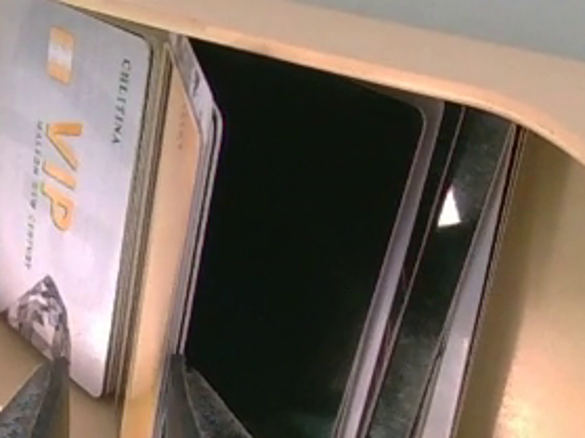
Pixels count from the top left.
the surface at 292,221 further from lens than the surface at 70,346 No.
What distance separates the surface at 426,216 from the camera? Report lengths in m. 0.162
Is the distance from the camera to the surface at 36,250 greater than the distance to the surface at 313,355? Yes.
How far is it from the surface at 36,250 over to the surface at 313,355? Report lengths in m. 0.074
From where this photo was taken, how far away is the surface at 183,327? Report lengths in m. 0.172
